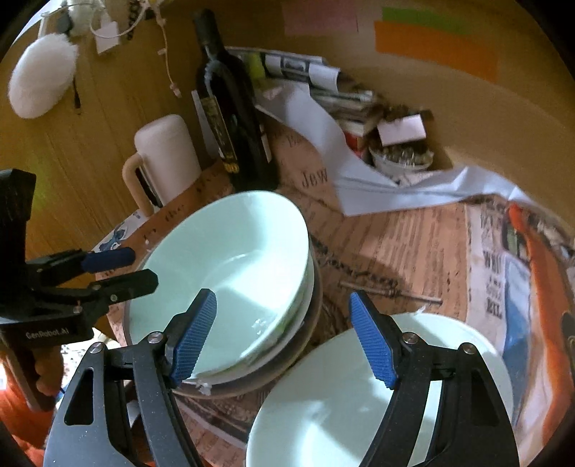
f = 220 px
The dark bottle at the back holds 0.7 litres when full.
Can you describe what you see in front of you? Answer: Pale green dishware sits on a cluttered, paint-speckled surface, with one piece tilted up at the left and another lying at the lower right. Behind it are a dark bottle, a white mug, a strip of pale ribbon or paper and a pile of odds and ends against a wooden backdrop. Black gripper parts reach in from the left and the bottom.
Which has the larger depth value, the pale green plate seen at 359,399 or the point seen at 402,129? Answer: The point seen at 402,129 is further away.
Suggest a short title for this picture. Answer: Pale Dishes on a Messy Worktop
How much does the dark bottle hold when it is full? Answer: 0.7 litres
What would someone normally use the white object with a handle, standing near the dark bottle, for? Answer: Holding drinks
